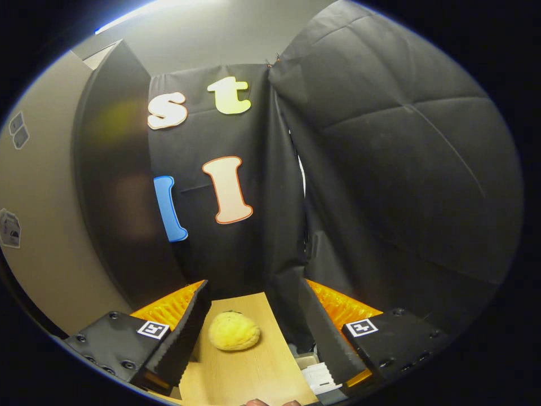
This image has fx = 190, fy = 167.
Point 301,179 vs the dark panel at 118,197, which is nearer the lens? That's the dark panel at 118,197.
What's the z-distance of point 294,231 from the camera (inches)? The camera is 34 in from point 294,231.
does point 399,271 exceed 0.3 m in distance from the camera yes
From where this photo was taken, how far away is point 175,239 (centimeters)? About 68 cm from the camera.
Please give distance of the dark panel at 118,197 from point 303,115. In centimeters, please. Approximately 69 cm.
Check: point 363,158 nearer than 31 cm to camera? no
